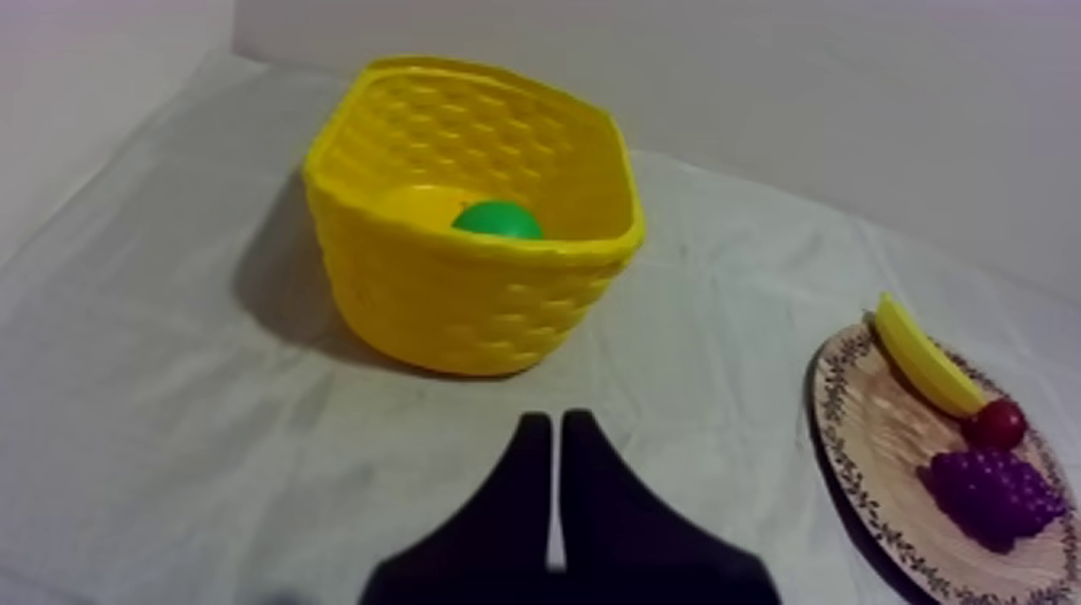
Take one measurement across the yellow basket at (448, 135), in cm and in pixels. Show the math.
True span ~ 17.3 cm
Edge pixels: (308, 159), (611, 276)
Span in the image = sqrt((611 - 308)**2 + (276 - 159)**2) = 325 px
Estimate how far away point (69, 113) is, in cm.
37.3
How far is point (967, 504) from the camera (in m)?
0.368
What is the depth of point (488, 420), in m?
0.354
